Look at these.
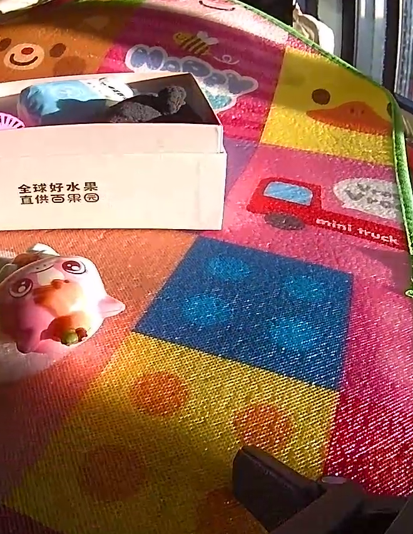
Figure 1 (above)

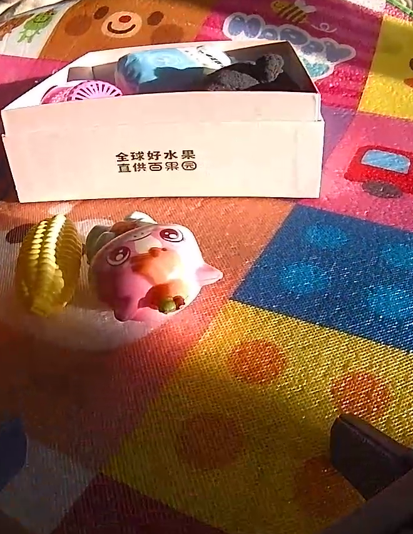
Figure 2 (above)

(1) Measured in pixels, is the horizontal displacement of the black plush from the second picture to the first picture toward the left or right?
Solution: left
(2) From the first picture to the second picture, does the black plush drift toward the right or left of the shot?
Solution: right
